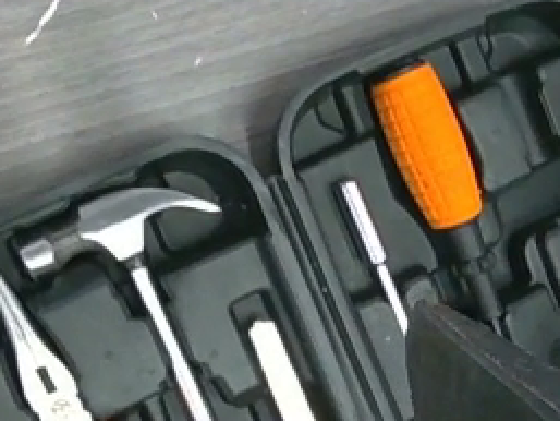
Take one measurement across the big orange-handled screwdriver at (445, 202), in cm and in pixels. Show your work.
Actual size: about 2.3 cm
Opposite edges: (424, 211), (481, 189)
Size in the image = sqrt((481 - 424)^2 + (211 - 189)^2) = 61 px
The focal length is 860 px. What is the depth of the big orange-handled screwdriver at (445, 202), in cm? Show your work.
Depth = focal length * actual size / size in the image = 860 * 2.3 / 61 = 32.4 cm
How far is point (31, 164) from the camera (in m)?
0.328
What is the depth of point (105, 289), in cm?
30.8
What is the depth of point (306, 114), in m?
0.339
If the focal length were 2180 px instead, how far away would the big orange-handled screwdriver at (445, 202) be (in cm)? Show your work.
Depth = focal length * actual size / size in the image = 2180 * 2.3 / 61 = 82.2 cm
